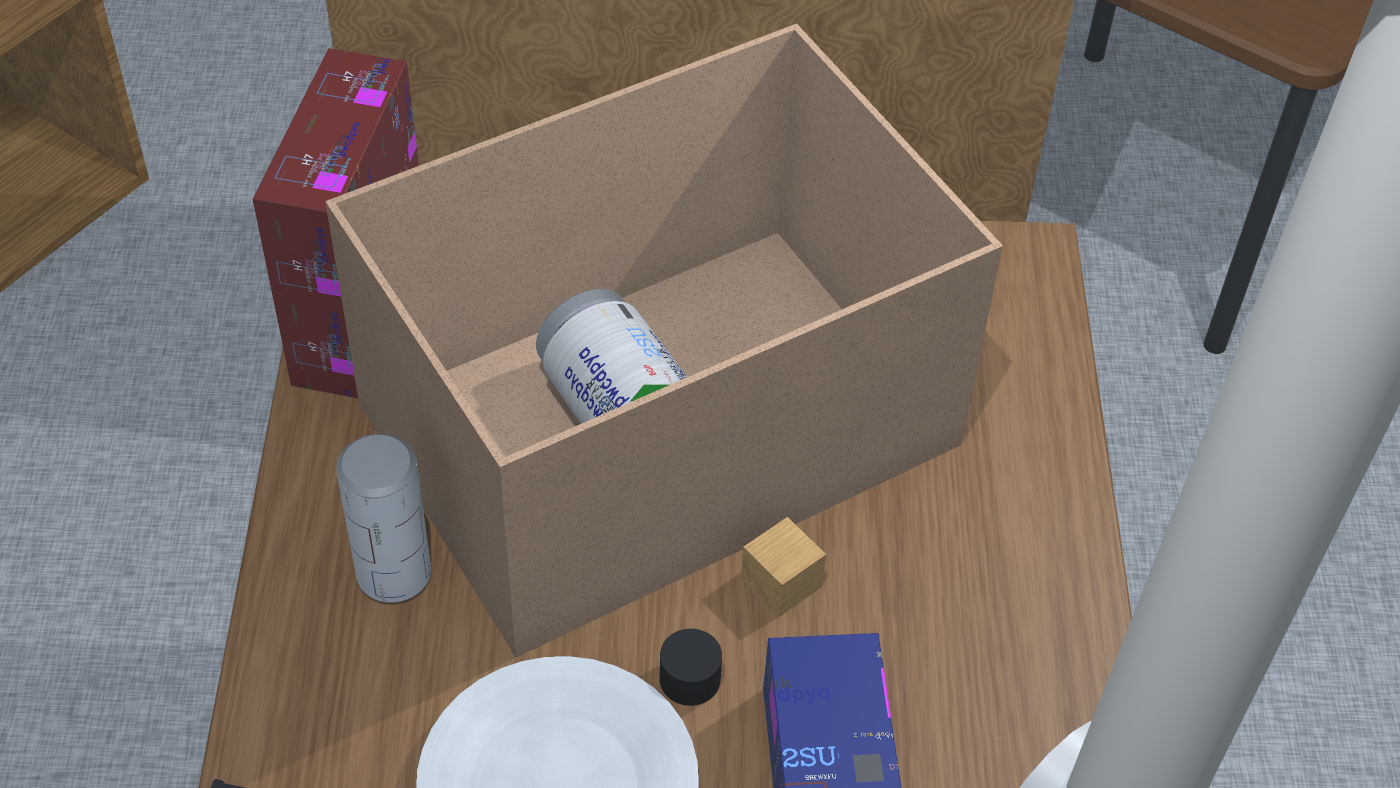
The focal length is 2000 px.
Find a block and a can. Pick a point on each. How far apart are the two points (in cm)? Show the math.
Block: pixel (783, 566), depth ≈ 139.7 cm
Can: pixel (384, 517), depth ≈ 133.4 cm
Gap across the image ≈ 27.1 cm
Depth gap = 139.7 - 133.4 = 6.3 cm
Straight-line distance = sqrt(gap across the image^2 + depth gap^2) = sqrt(27.1^2 + 6.3^2) = 27.8 cm
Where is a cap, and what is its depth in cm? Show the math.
Pixel: (690, 667)
Edges: (689, 705), (692, 629)
Span in the image = sqrt((692 - 689)^2 + (705 - 629)^2) = 76 px
Physical span ≈ 5.1 cm
Depth = focal length * physical span / span in the image = 2000 * 5.1 / 76 = 134.2 cm
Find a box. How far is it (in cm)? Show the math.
Pixel: (312, 170)
Edges: (287, 367), (369, 55)
Span in the image = sqrt((369 - 287)^2 + (367 - 55)^2) = 323 px
Physical span ≈ 24.3 cm
Depth = focal length * physical span / span in the image = 2000 * 24.3 / 323 = 150.5 cm
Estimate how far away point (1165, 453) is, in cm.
235.4
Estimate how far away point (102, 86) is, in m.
2.475
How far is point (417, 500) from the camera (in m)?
1.351
